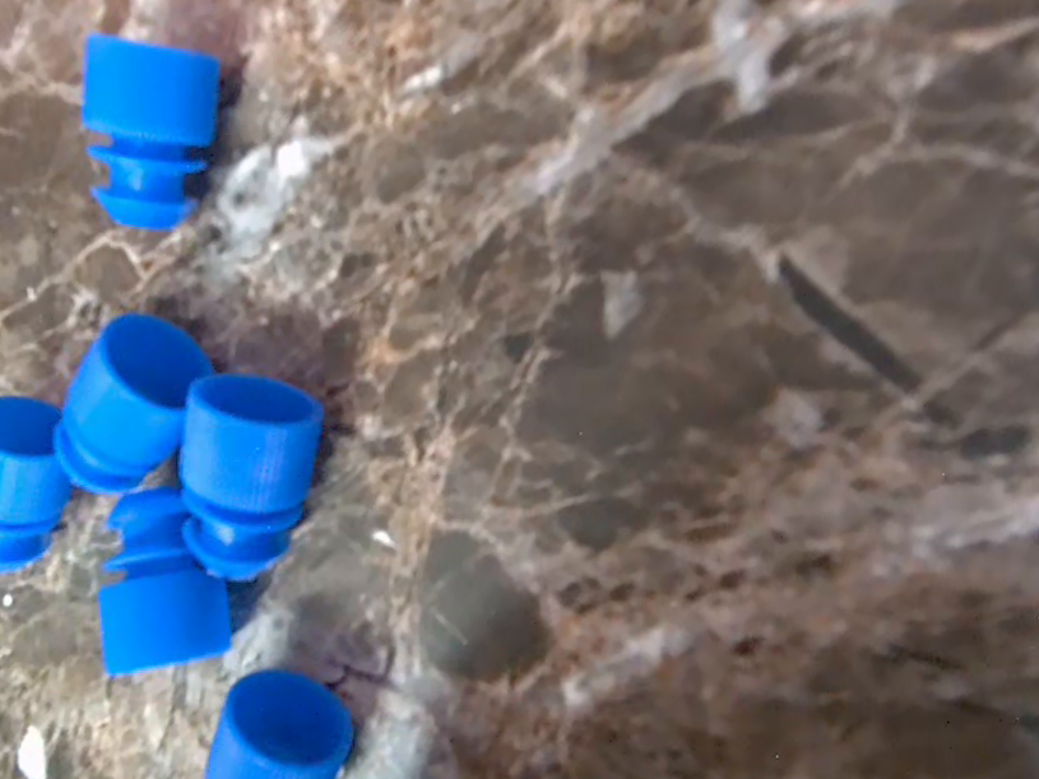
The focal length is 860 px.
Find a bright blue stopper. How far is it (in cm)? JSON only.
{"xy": [4, 468], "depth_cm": 11.0}
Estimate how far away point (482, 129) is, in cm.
9.7
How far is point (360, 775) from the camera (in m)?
0.108
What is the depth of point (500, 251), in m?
0.097
